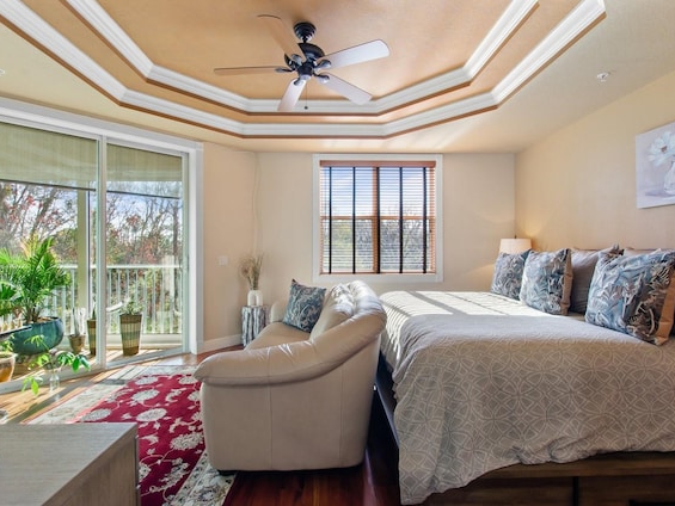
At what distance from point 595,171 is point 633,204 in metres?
0.52

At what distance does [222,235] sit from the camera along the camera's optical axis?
3.97 metres

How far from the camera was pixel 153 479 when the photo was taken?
5.61 ft

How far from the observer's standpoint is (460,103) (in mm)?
3098

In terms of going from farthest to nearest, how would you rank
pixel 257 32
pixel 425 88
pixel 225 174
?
1. pixel 225 174
2. pixel 425 88
3. pixel 257 32

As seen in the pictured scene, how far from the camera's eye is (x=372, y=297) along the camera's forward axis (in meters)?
2.29

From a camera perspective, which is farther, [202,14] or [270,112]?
[270,112]

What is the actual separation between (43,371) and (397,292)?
337 centimetres

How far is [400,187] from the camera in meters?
4.40

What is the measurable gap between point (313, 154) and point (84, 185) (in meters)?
2.54

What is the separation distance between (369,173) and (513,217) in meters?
2.00

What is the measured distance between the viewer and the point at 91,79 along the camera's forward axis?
95.7 inches

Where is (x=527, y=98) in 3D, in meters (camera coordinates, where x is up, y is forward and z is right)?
(1.30, 2.76, 1.59)

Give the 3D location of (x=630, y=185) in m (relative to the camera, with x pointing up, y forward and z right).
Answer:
(0.55, 2.69, 2.38)

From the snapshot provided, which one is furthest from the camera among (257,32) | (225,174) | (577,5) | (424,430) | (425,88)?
(225,174)

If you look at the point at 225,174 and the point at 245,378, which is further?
the point at 225,174

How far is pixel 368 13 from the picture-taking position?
213 cm

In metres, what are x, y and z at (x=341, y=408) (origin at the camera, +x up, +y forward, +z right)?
(-0.79, 1.64, 0.01)

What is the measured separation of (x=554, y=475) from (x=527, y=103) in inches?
109

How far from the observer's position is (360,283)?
303 cm

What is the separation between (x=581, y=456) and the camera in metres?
1.40

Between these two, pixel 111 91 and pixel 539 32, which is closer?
pixel 539 32

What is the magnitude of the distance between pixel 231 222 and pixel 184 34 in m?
2.14
